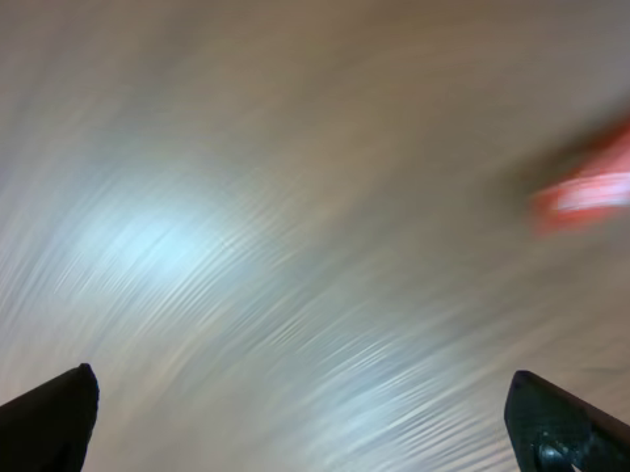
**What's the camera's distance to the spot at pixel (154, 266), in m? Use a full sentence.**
Looking through the camera, the spot at pixel (154, 266) is about 0.251 m away.

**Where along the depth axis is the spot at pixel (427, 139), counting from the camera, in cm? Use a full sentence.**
Along the camera's viewing axis, the spot at pixel (427, 139) is 19.4 cm out.

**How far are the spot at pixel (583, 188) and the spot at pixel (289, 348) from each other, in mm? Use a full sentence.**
The Euclidean distance from the spot at pixel (583, 188) to the spot at pixel (289, 348) measures 173 mm.

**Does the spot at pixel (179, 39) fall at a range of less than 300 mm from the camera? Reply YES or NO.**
YES

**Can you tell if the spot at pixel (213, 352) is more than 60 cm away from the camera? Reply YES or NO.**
NO

